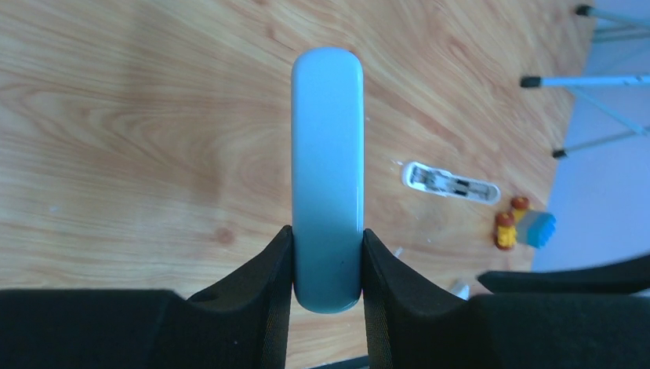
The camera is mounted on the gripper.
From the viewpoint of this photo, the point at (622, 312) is three centimetres away.
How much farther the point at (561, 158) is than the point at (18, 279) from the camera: fifty-four centimetres.
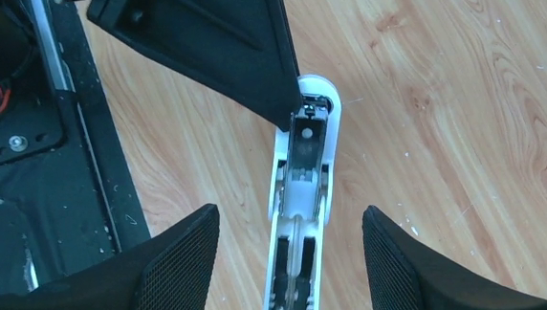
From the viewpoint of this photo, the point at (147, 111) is thirty-nine centimetres away.
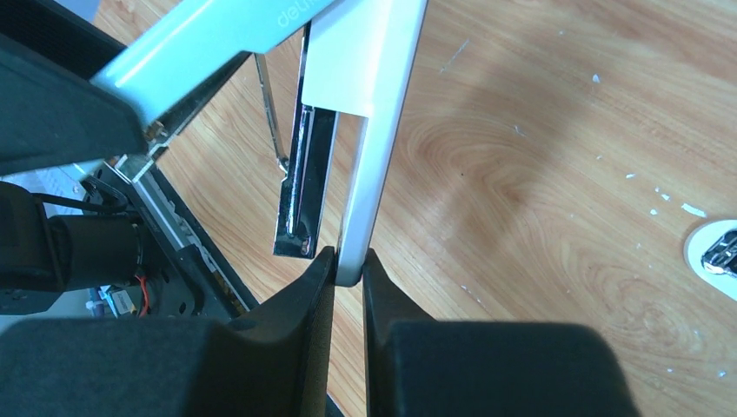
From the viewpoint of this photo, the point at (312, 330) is eight centimetres away.
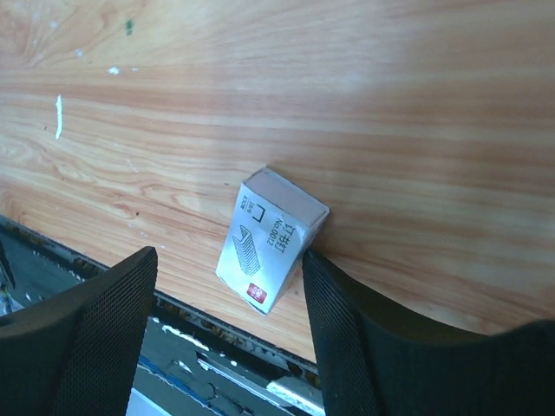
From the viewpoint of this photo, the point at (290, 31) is twelve centimetres away.
